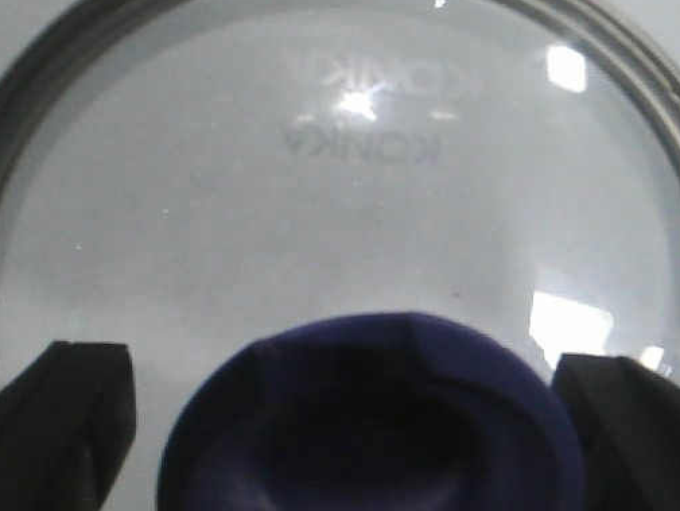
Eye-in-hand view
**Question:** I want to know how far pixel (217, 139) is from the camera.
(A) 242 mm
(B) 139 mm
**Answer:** (B) 139 mm

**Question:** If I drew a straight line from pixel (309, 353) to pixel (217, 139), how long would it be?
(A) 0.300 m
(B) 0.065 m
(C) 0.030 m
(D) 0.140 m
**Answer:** (B) 0.065 m

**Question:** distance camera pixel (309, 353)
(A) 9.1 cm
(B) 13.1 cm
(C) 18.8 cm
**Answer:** (A) 9.1 cm

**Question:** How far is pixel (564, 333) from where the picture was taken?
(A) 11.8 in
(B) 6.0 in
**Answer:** (B) 6.0 in

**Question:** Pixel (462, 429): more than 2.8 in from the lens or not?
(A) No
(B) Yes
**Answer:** (B) Yes

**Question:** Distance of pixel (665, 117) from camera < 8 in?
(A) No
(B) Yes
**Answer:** (B) Yes

